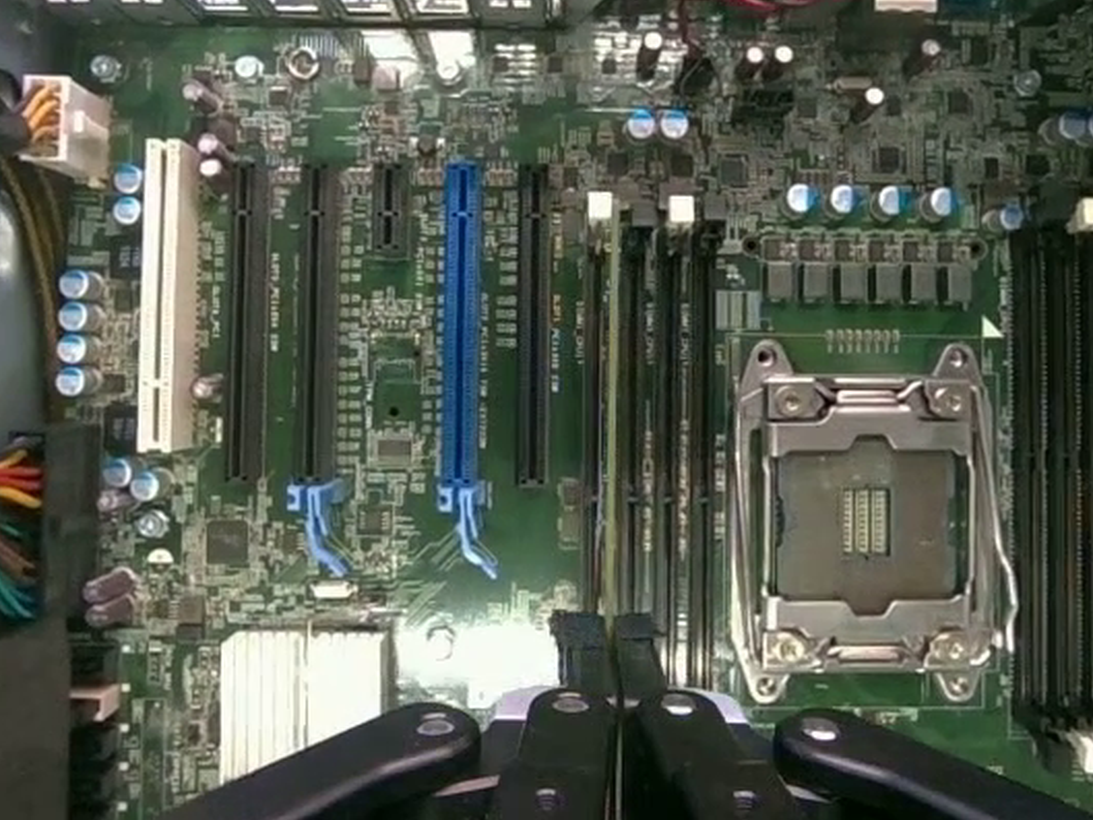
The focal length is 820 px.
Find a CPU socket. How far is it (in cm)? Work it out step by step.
Location: (868, 560)
Opposite edges: (872, 376), (872, 670)
Size in the image = 670 − 376 = 294 px
Real size ≈ 8.3 cm
Depth = focal length × real size / size in the image = 820 × 8.3 / 294 = 23.1 cm
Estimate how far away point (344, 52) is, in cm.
23.8
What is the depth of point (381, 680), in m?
0.223
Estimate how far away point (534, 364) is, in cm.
23.2
